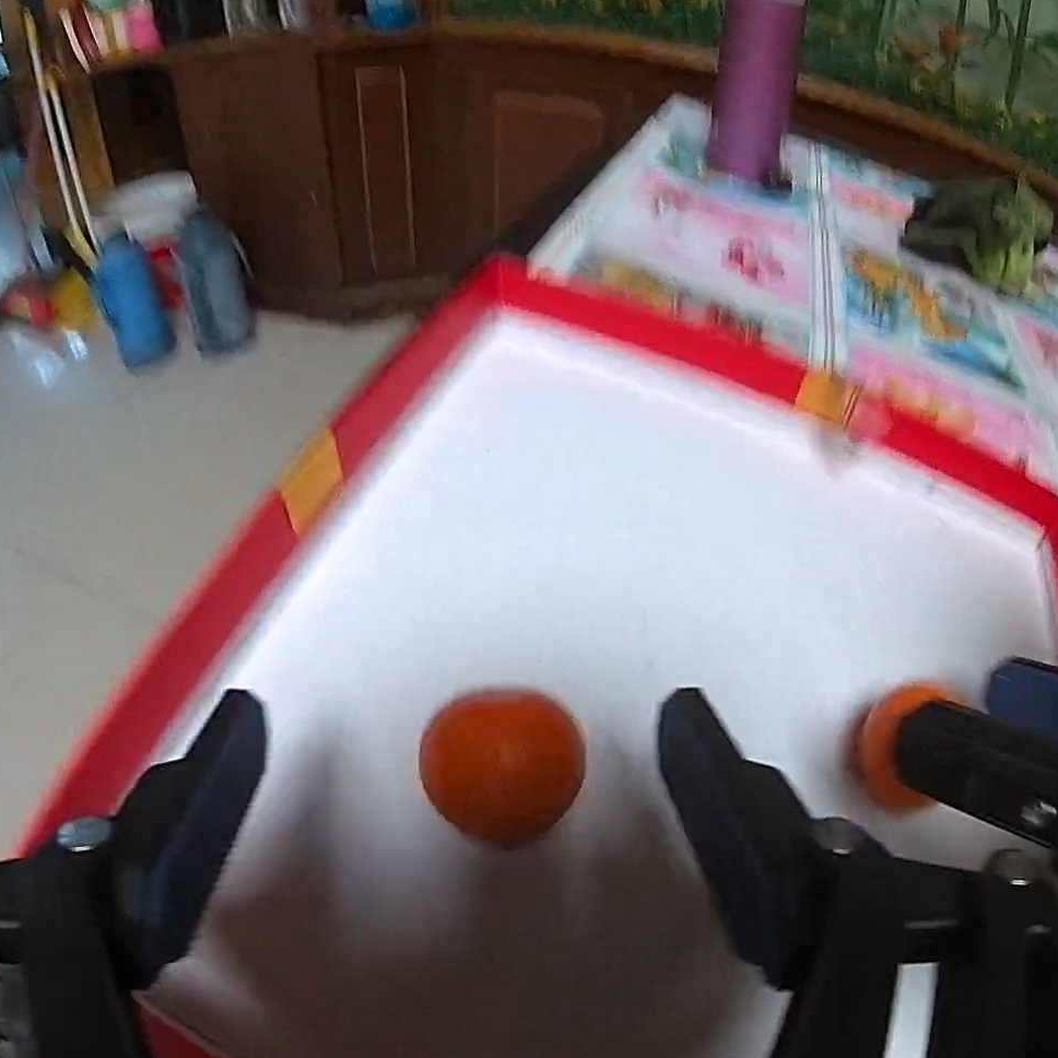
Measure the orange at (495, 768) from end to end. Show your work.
Actual span ≈ 3.1 cm
Endpoints: (451, 824), (552, 698)
Apparent span = √((552 - 451)² + (824 - 698)²) = 161 px
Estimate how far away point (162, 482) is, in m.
1.26
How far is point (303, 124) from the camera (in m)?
1.18
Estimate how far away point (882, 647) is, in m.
0.17
